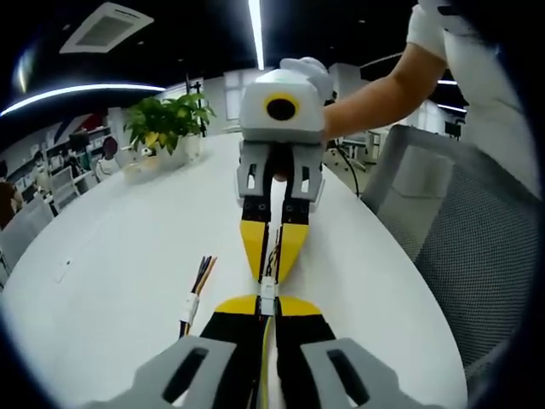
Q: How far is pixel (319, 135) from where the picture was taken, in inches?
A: 6.0 in.
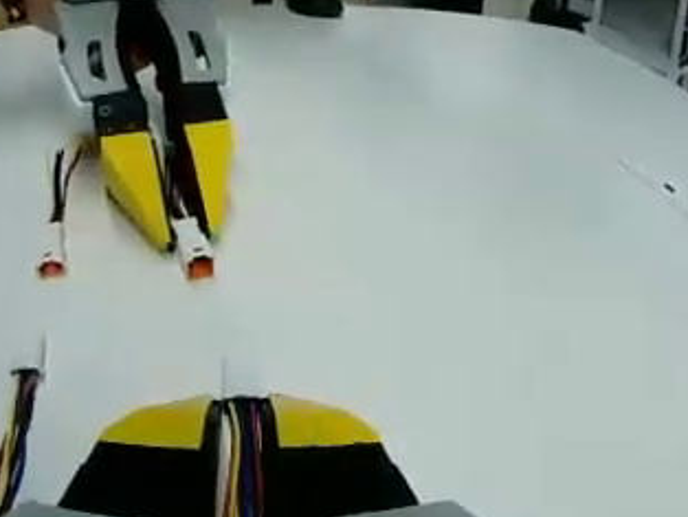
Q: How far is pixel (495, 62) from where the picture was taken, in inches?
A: 18.6 in.
